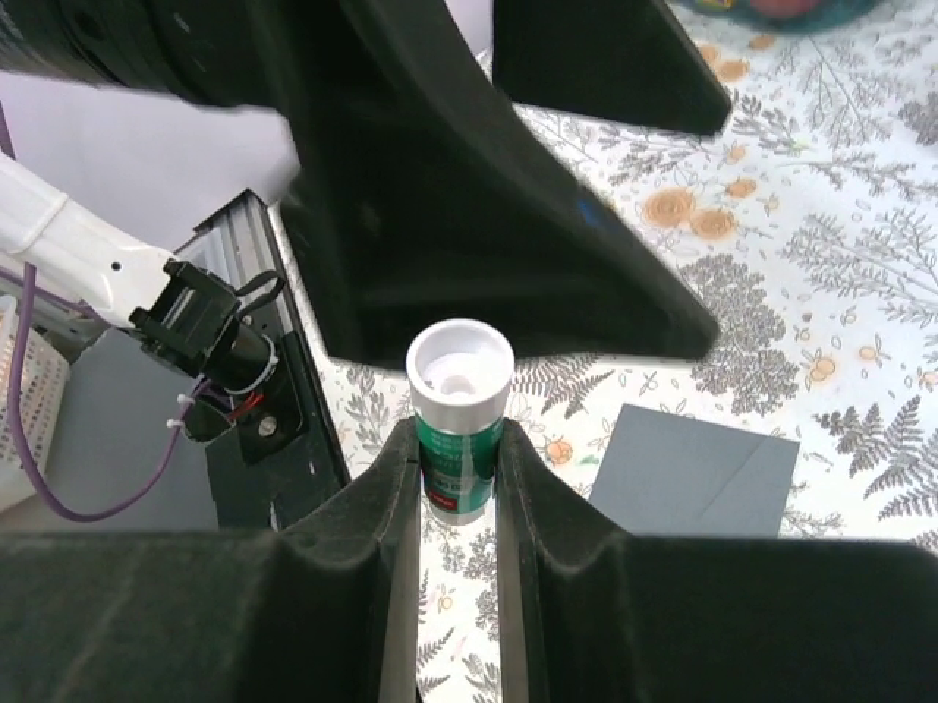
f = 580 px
### teleop here, will the small white cap fit between the pads at 0.03 m open? Write 1 for yes and 0 for no.
1

